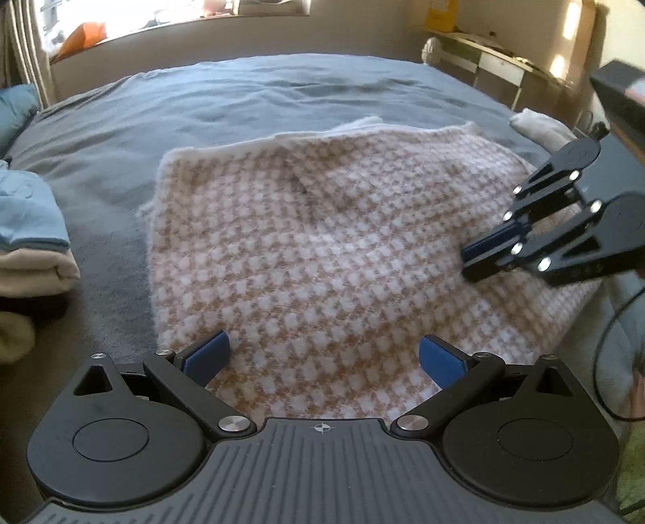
<question>Tell me: point (x=191, y=392) or the checked knit garment near (x=323, y=242), which is nearer the camera?</question>
<answer>Comparing point (x=191, y=392) with the checked knit garment near (x=323, y=242), the nearer to the camera is point (x=191, y=392).</answer>
<question>camera to the bed near (x=242, y=97) distance pls
[centimeters]</question>
<answer>In camera coordinates, the bed near (x=242, y=97) has a depth of 46.3 cm.</answer>
<question>What is the true 3D distance from the checked knit garment near (x=323, y=242) to point (x=261, y=506) (centimeters)?</question>
<answer>Between the checked knit garment near (x=323, y=242) and point (x=261, y=506), the distance is 17.0 cm.</answer>
<question>Depth to point (x=409, y=263), please. [centimeters]</question>
<answer>Measured from the camera, point (x=409, y=263) is 18.8 cm away.</answer>
